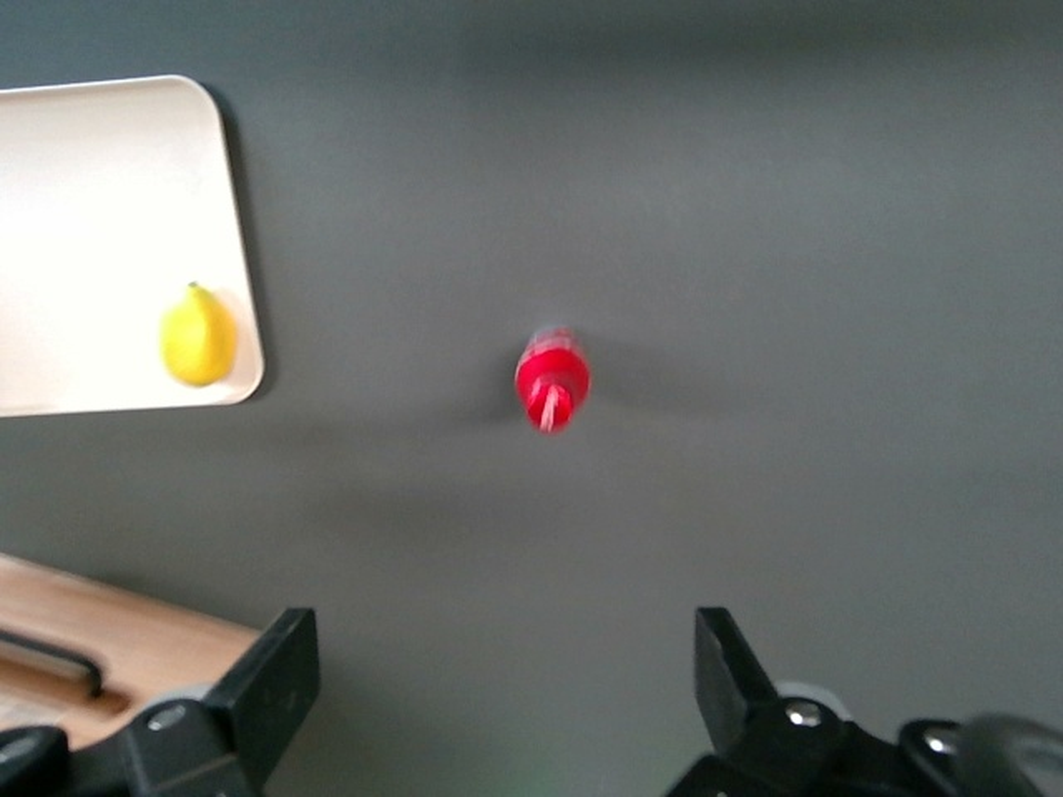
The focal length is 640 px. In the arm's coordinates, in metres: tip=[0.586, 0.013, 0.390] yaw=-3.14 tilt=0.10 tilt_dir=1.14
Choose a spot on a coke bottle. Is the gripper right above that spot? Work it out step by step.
Coke bottle: pixel (550, 381)
Spot straight below the gripper: (542, 394)
Gap right in the picture ≈ 0.005 m
Gap up in the picture ≈ 0.006 m
Picture right, in the arm's axes = (cos(yaw), sin(yaw)) = (cos(-3.14), sin(-3.14)) = (-1.000, -0.002)
Picture up, in the arm's axes = (-sin(yaw), cos(yaw)) = (0.002, -1.000)
Move = gap right × picture right + gap up × picture up = 0.005 × (-1.000, -0.002) + 0.006 × (0.002, -1.000) = (-0.005, -0.006) m
Target = tip + move = (0.586, 0.013) + (-0.005, -0.006) = (0.581, 0.007) m
Distance to move = √((-0.005)² + (-0.006)²) = 0.008 m
Lined up (within 0.02 m)? 0.008 < 0.02, so yes
